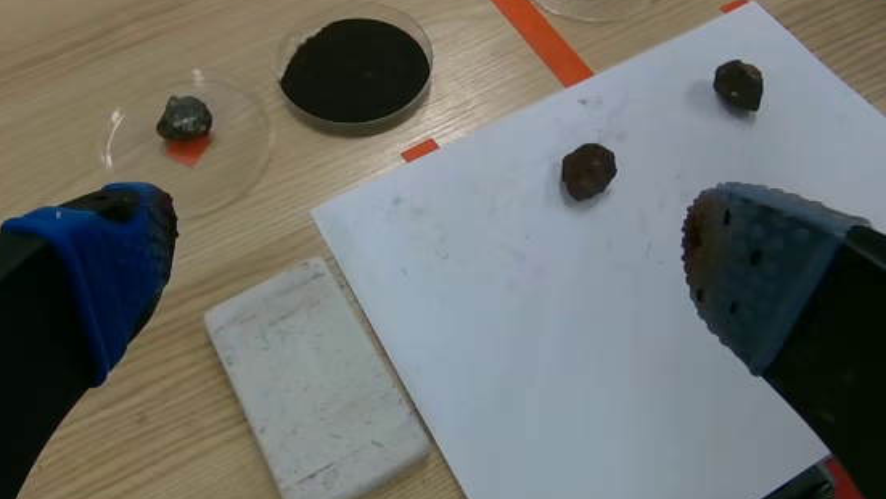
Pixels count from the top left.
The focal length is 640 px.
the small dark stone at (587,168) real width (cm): 2.7
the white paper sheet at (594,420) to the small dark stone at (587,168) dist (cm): 11.9
